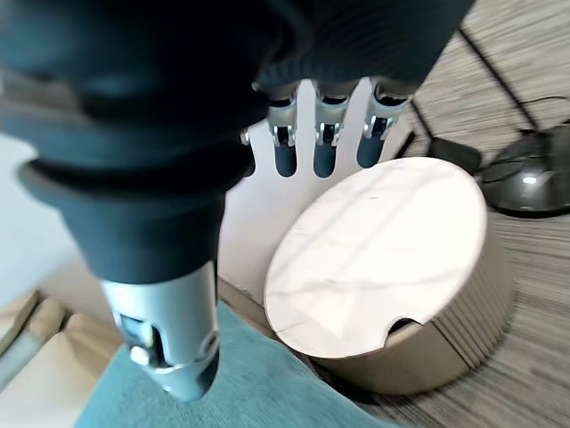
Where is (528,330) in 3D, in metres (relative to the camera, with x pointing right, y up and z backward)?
(0.515, -0.206, -0.562)

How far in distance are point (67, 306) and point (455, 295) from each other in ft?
2.860

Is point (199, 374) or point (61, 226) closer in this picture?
point (199, 374)

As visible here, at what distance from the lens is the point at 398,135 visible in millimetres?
1259

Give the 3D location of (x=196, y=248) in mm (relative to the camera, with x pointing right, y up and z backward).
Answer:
(-17, -5, -63)

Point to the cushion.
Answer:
[240, 383]

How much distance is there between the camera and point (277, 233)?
40.02 inches

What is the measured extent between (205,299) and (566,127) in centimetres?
106.9

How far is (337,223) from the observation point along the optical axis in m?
0.726

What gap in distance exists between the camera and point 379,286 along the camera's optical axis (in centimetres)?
52.8

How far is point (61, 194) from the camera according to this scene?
0.052 metres

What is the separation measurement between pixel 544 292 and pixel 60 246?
43.60 inches

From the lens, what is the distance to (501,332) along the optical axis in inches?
23.22

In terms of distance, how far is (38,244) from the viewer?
2.250ft

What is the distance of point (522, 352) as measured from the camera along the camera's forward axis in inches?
21.61

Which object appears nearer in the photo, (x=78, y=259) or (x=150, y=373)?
(x=150, y=373)

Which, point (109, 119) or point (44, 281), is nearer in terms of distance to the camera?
point (109, 119)

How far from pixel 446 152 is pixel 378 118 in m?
1.008
